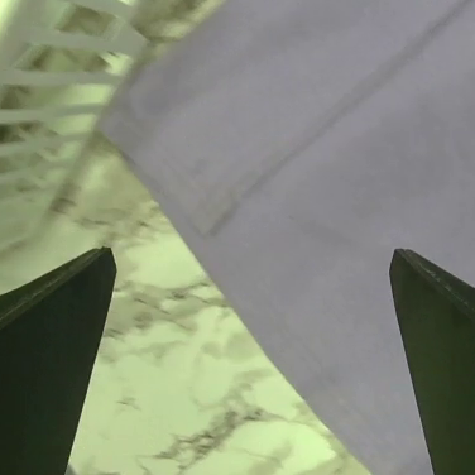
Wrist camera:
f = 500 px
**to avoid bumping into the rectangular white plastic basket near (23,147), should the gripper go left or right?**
Right.

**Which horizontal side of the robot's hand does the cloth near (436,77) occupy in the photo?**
Right.

